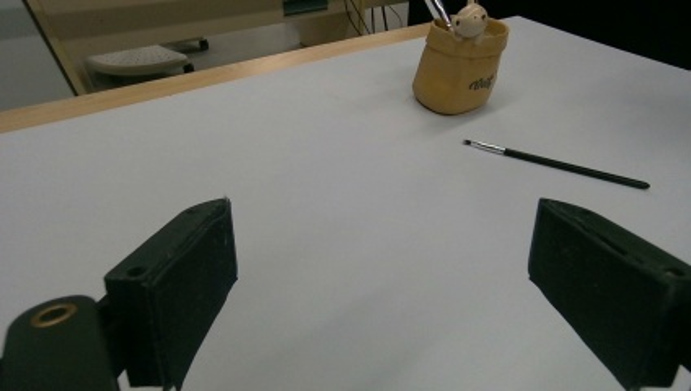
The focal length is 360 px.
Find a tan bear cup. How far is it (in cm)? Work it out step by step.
Position in the image: (453, 82)
Opposite edges: (423, 54), (496, 75)
Apparent span = sqrt((496 - 423)^2 + (75 - 54)^2) = 76 px
Real span: about 7.6 cm
Depth = focal length * real span / apparent span = 360 * 7.6 / 76 = 36.0 cm
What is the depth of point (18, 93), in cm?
110.9
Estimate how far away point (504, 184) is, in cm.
28.8
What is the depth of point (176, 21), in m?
1.287
